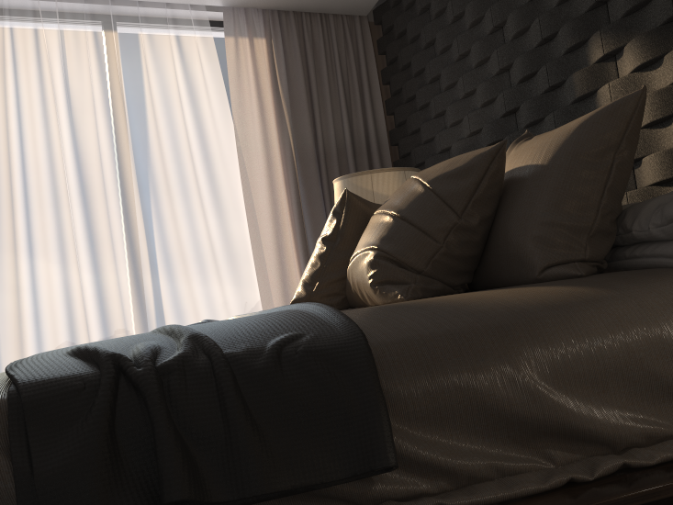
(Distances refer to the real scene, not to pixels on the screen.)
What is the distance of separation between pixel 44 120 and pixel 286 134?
131 centimetres

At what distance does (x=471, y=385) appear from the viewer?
144 centimetres

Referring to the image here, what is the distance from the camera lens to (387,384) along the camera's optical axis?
141 cm

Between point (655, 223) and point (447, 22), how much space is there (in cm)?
248

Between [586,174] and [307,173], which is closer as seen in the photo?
[586,174]

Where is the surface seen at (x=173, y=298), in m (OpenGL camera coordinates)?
(-0.90, -0.25, -4.65)

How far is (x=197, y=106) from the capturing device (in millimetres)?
4791

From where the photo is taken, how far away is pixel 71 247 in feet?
14.4

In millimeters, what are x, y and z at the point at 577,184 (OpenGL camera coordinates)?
(619, 175, -2017)

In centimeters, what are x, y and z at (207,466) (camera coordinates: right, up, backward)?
(-19, -33, -128)

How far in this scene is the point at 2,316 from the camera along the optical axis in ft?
14.0

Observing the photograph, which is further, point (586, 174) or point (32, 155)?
point (32, 155)

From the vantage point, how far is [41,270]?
4.35 meters

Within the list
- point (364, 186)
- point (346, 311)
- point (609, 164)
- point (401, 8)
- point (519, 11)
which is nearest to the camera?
point (346, 311)

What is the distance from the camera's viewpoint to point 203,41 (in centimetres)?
489

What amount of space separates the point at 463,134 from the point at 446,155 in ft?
0.89

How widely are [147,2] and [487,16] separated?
211 cm

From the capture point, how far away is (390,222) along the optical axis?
2.22m

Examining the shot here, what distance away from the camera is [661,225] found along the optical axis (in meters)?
1.92

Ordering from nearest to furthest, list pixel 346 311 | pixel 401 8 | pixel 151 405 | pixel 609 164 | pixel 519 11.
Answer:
pixel 151 405 → pixel 346 311 → pixel 609 164 → pixel 519 11 → pixel 401 8

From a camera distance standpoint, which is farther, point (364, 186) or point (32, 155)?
point (32, 155)

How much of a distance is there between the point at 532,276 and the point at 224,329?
0.82 m

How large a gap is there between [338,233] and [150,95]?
98.1 inches
